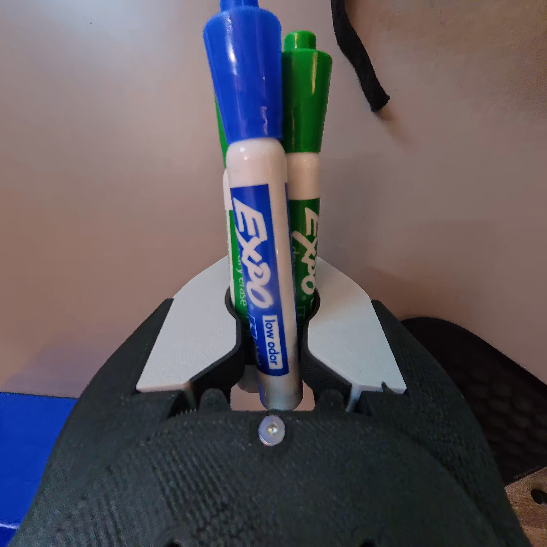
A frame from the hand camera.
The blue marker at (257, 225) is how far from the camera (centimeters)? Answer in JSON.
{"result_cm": 6.4}

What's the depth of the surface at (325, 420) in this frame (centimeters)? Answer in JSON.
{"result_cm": 5.2}

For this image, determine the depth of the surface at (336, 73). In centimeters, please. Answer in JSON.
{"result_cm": 13.3}

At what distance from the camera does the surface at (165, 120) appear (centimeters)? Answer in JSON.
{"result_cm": 15.0}

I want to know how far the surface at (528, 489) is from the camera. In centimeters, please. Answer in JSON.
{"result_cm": 124.6}

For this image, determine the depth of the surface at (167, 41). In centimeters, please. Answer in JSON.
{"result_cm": 13.6}

